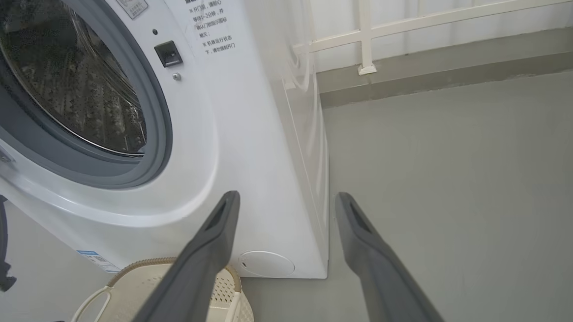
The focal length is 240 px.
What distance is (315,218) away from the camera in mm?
376

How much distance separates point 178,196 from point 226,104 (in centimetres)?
20.3

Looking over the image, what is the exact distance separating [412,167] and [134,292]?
0.697 metres

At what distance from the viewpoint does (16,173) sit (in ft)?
1.259

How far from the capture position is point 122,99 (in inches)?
22.68

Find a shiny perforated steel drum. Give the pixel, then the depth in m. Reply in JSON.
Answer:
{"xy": [78, 86], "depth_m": 0.508}

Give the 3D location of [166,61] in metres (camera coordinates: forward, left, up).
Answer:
(0.237, 0.121, 0.101)

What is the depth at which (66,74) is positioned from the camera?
484mm

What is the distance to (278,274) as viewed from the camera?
0.439 meters

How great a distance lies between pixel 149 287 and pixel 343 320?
0.374m

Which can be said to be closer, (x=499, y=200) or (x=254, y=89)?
(x=254, y=89)

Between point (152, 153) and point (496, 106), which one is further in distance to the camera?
point (496, 106)

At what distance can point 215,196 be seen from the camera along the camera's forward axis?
33.1cm

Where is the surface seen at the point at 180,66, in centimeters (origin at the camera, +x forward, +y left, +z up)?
(24.0, 10.8, 9.6)

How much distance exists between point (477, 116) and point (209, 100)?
825 mm

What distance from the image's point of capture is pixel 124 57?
236 mm

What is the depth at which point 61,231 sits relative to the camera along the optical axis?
0.472 meters

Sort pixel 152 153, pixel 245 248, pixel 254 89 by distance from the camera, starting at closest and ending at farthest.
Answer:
pixel 254 89 → pixel 152 153 → pixel 245 248
